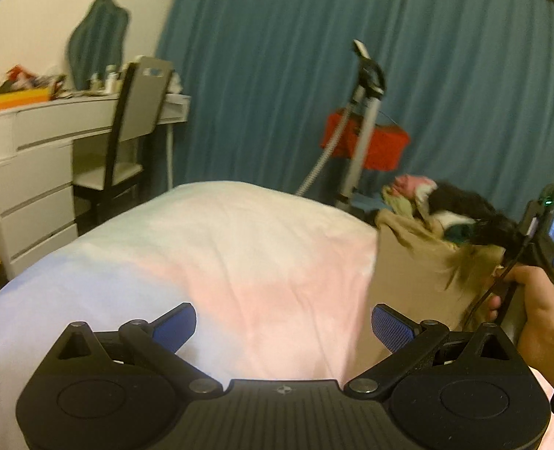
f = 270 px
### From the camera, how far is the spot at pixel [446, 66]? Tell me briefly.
108.6 cm from the camera.

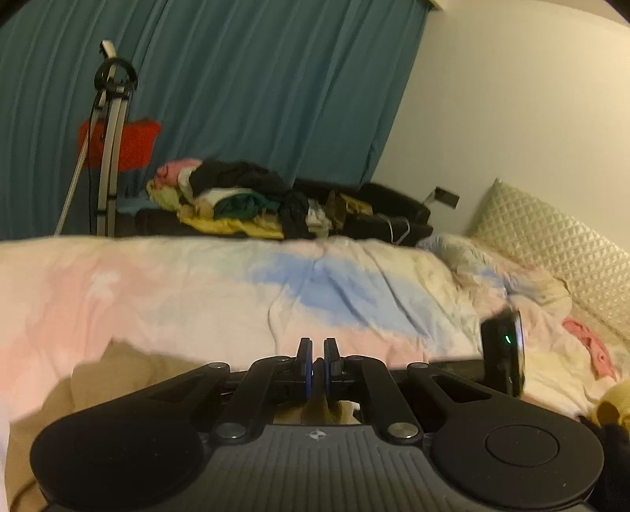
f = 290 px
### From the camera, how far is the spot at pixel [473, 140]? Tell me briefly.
143.9 cm from the camera.

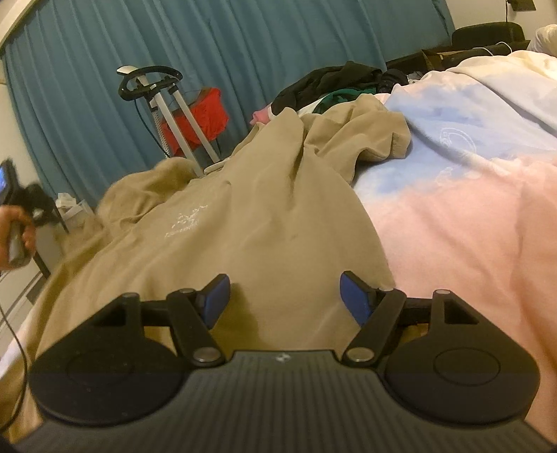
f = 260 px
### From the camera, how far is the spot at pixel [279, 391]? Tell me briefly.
4.9 cm from the camera.

